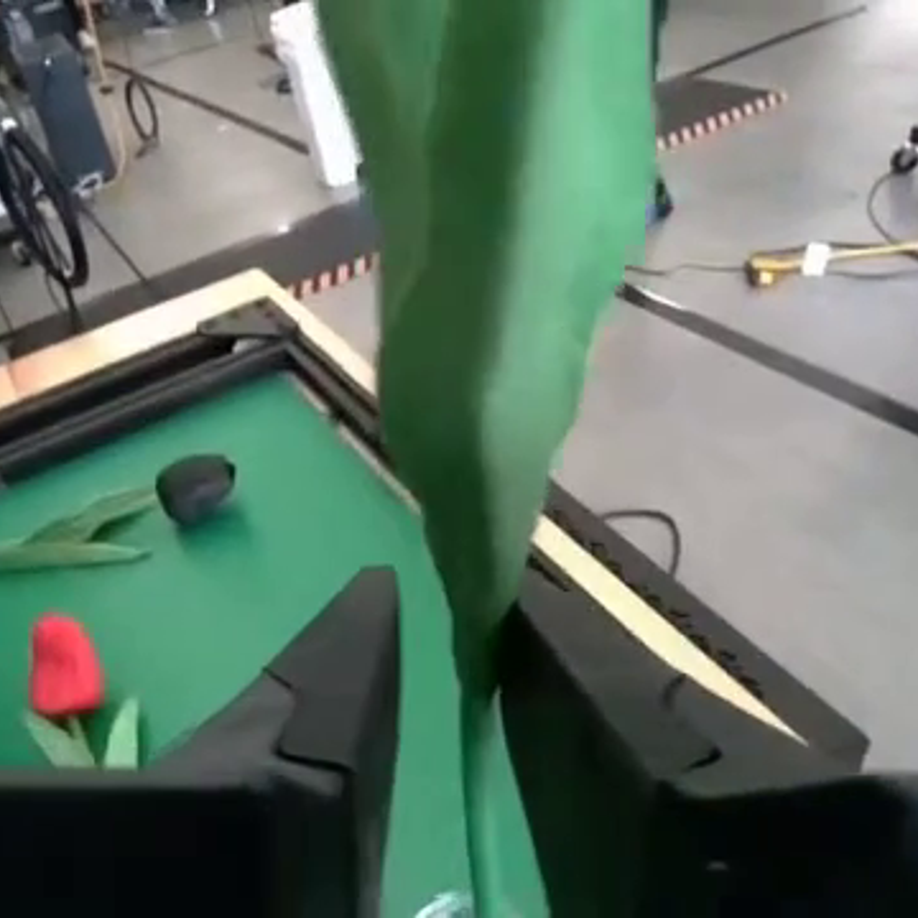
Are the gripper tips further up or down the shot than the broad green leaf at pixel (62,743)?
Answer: up
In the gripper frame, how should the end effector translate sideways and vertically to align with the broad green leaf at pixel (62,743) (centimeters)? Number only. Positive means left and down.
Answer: [14.3, 18.0]
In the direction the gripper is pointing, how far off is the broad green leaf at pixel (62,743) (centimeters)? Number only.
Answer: 19.1
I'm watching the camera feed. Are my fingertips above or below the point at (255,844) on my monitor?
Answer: above
